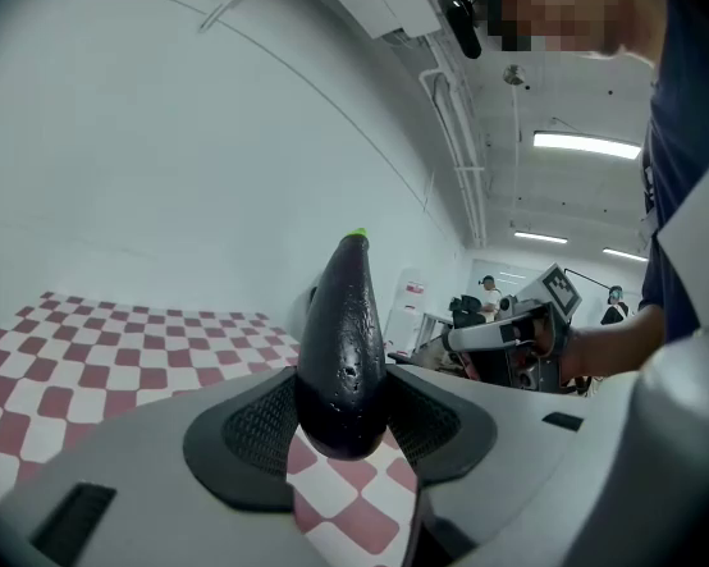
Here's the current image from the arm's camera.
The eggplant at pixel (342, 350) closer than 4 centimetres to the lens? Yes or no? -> No
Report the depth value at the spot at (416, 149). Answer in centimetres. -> Approx. 186.7 centimetres
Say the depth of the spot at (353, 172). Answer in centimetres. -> Approx. 123.7 centimetres
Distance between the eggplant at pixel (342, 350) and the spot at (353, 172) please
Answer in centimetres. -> Approx. 140.7 centimetres
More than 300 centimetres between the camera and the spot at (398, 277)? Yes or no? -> No
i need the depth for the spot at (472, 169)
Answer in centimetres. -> Approx. 193.8 centimetres
